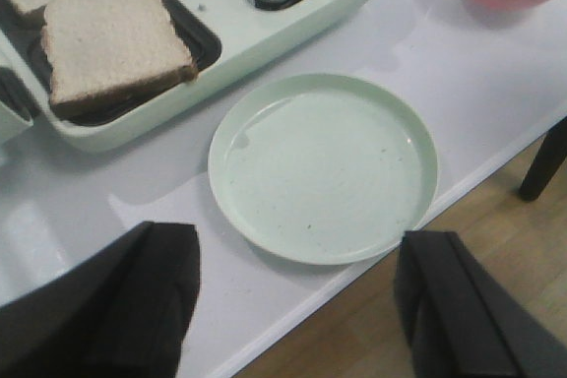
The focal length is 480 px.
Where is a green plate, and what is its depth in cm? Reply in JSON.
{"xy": [324, 160], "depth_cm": 40.4}
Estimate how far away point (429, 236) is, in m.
0.107
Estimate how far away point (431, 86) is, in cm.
45.8
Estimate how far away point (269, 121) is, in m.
0.426
